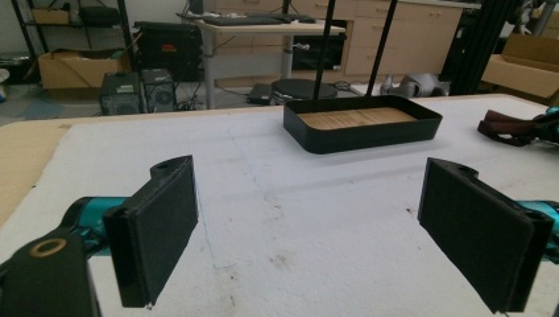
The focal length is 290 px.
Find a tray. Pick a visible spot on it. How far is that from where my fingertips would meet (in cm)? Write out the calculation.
Where the fingertips would meet: pixel (304, 177), depth ≈ 11.4 cm
Tray: pixel (357, 115), depth ≈ 41.8 cm
Ahead = object depth - fingertip depth = 41.8 - 11.4 = 30.4 cm
Right of the fingertips ≈ 10.4 cm
Down from the fingertips ≈ -7.0 cm
Straight-line distance = sqrt(ahead^2 + right^2 + down^2) = sqrt(30.4^2 + 10.4^2 + (-7.0)^2) = 32.9 cm
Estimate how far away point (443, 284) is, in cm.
19.0
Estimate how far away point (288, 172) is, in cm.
29.6
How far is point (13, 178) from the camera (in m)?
0.282
